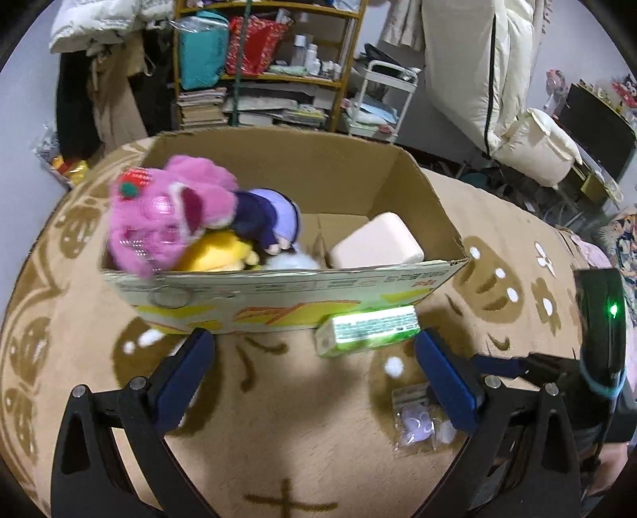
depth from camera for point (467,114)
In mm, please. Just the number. 602
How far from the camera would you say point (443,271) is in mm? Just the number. 160
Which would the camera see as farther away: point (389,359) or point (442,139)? point (442,139)
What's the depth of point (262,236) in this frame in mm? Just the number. 183
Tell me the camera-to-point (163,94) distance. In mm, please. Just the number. 714
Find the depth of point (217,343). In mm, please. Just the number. 195
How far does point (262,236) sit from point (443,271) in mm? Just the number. 136
